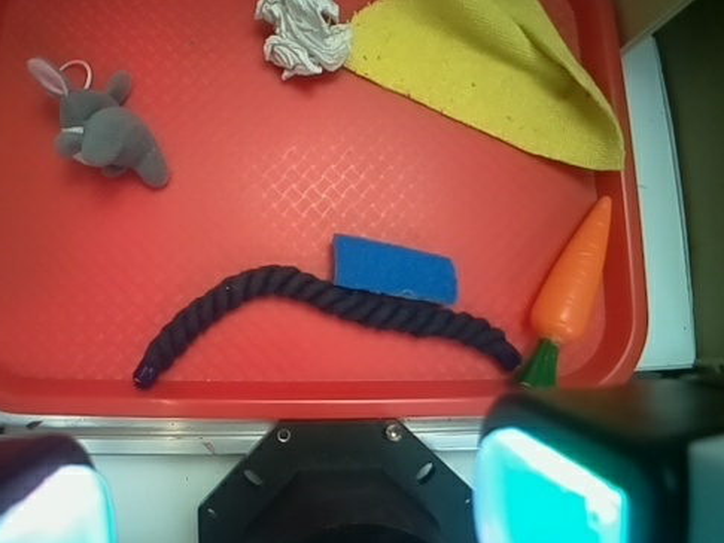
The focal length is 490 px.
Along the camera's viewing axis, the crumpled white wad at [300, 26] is 27 cm out.
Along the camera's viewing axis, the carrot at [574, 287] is 29 cm out.
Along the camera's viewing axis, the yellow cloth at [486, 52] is 31 cm out.
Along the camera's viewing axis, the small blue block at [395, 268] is 28 cm out.
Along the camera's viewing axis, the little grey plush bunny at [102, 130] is 24 cm out.
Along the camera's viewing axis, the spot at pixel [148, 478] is 27 cm out.
